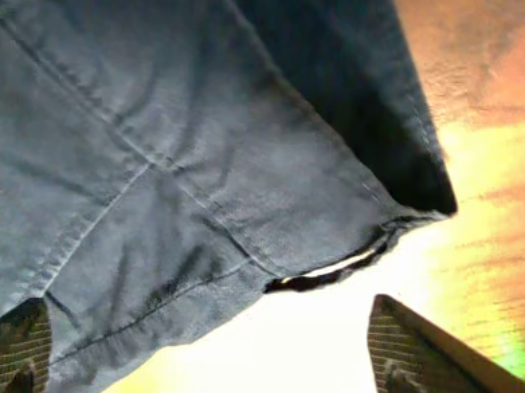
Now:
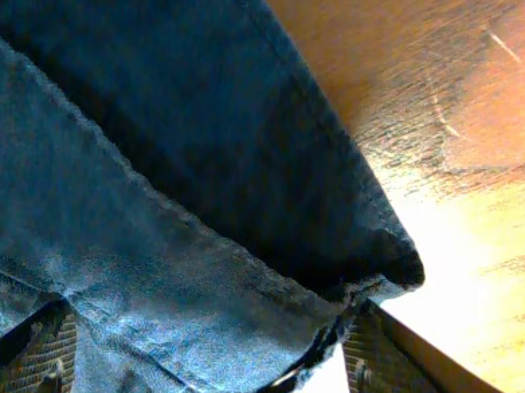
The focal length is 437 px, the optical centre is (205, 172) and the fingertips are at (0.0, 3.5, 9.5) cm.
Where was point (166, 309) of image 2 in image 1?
[253, 189]
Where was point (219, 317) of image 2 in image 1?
[295, 199]
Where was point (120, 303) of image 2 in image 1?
[217, 180]
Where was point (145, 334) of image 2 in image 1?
[228, 210]
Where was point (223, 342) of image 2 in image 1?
[292, 222]
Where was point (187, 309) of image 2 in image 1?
[271, 190]
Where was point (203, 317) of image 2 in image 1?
[281, 198]
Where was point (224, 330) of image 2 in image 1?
[296, 211]
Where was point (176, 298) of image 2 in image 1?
[265, 179]
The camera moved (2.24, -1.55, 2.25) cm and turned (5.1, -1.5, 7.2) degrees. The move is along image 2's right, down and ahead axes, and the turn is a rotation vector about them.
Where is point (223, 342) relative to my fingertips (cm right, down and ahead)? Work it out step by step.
Match in image 1: (292, 222)
Lens distortion: small
With the camera's turn undone = (292, 222) rotated by (-5.1, 1.5, -7.2) degrees = (313, 250)
Parallax in y = 250 − 342 = -92 px
Pixels from centre = 250 − 172 = 78 px
Depth = (focal length × move down − pixels from centre × move ahead) / parallax = (437 × (-1.55) − 78 × 2.25) / (-92) = (-677.35 − 175.5) / (-92) = -852.85 / (-92) = 9.3 cm
Right of the camera = (x − centre x) × depth / focal length = (223 − 205) × 9.3 / 437 = 0.4 cm
Down from the camera = (y − centre y) × depth / focal length = (342 − 172) × 9.3 / 437 = 3.6 cm
Offset = (right, down, depth) − fingertips = (0.4, 3.6, 9.3) − (0.0, 3.5, 9.5) = (0.4, 0.1, -0.2) cm
Between the fingers? yes
